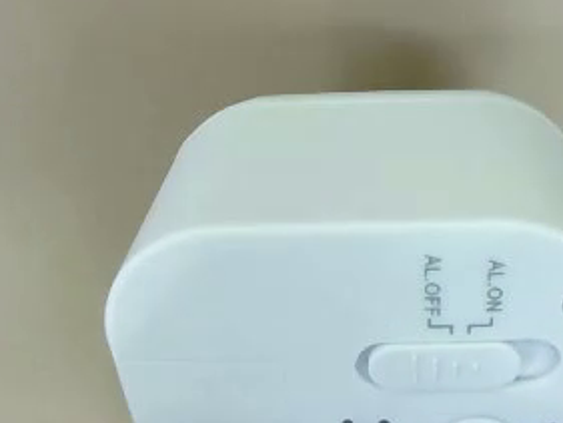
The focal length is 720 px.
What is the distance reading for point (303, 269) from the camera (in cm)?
8.4

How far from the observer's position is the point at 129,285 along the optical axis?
0.09m

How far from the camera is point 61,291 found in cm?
18.6

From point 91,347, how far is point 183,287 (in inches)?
4.67

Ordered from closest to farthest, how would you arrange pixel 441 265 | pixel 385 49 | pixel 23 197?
pixel 441 265 < pixel 385 49 < pixel 23 197

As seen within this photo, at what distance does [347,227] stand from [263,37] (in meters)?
0.08

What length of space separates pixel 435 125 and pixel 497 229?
26mm

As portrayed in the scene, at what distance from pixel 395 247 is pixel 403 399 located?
0.074 feet

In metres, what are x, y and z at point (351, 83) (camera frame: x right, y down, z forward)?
(0.015, -0.028, 0.154)

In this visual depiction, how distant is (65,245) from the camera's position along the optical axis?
0.18 m

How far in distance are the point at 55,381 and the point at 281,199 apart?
14.2 centimetres

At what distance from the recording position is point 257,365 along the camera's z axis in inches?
3.56

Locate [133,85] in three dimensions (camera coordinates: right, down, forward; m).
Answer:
(-0.033, -0.028, 0.157)

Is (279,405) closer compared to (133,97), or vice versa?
(279,405)

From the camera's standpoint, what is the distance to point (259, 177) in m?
0.09

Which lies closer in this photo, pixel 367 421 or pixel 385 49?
pixel 367 421

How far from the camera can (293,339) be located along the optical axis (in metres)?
0.09

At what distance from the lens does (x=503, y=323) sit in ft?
0.28

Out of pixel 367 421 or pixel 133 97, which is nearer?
pixel 367 421

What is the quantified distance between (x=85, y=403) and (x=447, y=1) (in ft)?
0.49

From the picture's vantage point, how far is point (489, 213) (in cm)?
8.0

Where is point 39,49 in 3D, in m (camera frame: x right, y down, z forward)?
(-0.054, -0.037, 0.153)

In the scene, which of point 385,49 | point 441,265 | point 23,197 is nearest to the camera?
point 441,265
